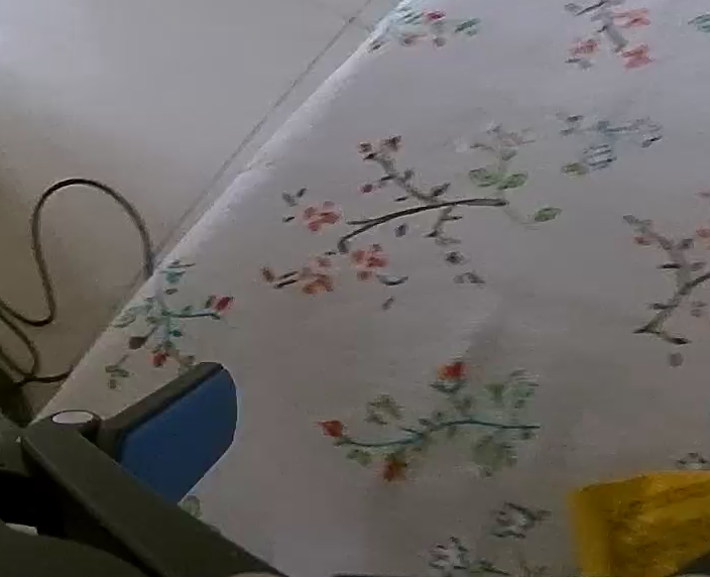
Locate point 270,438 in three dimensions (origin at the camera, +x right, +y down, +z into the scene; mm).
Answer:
(-22, 39, 191)

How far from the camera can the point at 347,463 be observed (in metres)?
0.186

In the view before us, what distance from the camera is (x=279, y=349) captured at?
0.200m

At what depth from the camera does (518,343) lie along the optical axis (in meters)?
0.192

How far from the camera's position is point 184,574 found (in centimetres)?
7.0

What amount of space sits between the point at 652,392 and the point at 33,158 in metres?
0.541

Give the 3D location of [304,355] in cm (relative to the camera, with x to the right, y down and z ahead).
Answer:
(-1.4, 1.8, 19.9)

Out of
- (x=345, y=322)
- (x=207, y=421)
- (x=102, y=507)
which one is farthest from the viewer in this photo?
(x=345, y=322)

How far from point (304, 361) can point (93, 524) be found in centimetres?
12.0

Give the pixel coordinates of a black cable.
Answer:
(38, 323)

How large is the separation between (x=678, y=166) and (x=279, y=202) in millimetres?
119

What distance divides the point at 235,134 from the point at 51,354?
21.6 centimetres

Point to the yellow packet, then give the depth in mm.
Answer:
(655,518), 154 mm

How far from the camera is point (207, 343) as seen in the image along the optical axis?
20.3 centimetres

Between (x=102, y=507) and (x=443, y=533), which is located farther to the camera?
(x=443, y=533)

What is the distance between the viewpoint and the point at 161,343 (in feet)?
0.671

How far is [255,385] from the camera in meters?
0.197

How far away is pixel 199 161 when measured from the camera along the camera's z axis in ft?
1.836

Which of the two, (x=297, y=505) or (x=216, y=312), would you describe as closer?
(x=297, y=505)
